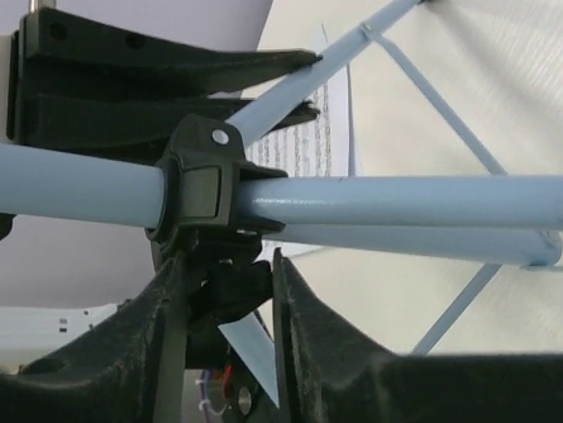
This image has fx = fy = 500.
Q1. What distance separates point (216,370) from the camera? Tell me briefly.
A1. It's about 65.1cm away.

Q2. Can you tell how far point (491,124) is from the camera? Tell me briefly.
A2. Close to 33.1cm.

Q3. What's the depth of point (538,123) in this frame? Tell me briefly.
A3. Its depth is about 30.3cm.

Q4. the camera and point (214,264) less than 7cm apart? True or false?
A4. false

